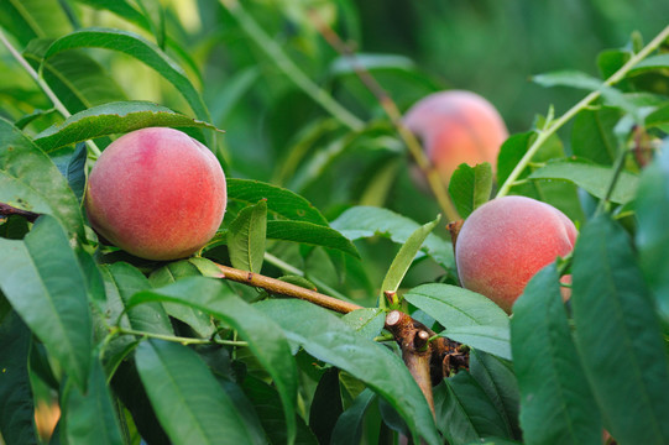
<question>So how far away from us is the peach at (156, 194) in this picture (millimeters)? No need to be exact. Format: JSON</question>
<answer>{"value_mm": 486}</answer>
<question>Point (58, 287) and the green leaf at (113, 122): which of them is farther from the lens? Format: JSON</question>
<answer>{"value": "green leaf at (113, 122)"}</answer>
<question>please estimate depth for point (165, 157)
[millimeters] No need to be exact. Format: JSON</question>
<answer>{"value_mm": 487}</answer>
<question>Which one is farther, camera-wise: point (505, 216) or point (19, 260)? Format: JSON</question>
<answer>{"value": "point (505, 216)"}</answer>
